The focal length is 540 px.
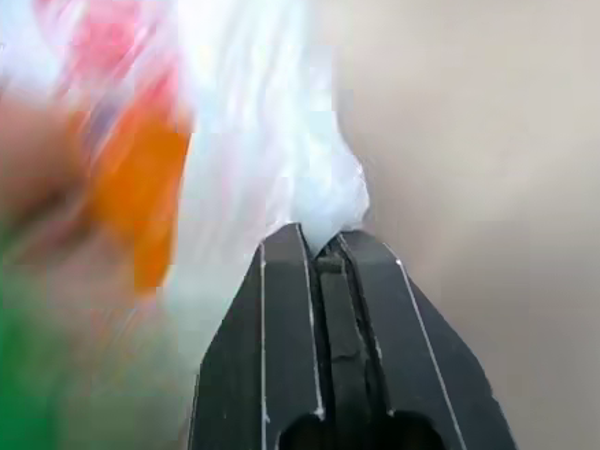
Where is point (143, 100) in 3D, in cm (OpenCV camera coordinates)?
(-4.2, -3.3, 14.1)

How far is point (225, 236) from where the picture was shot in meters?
0.113

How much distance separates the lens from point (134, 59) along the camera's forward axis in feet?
0.489

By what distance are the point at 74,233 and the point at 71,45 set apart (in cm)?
6.2

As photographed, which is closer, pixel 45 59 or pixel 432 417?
pixel 432 417

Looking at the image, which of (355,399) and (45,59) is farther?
(45,59)

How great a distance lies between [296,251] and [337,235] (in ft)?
0.042

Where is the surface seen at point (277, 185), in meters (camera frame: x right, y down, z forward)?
(-0.005, -0.008, 0.113)

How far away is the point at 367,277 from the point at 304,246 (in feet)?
0.044

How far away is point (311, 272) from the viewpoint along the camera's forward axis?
2.95 inches

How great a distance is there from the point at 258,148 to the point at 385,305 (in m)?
0.062

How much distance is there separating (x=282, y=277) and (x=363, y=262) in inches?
0.46

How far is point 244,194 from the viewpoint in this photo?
0.116 metres

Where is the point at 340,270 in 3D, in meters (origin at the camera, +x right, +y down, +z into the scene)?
(0.005, 0.006, 0.075)

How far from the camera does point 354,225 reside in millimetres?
97

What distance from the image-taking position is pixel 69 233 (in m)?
0.132

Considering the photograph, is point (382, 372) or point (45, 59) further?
point (45, 59)

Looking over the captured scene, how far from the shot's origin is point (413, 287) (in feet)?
0.235

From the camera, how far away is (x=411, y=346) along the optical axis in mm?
64

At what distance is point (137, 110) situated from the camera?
0.140 meters
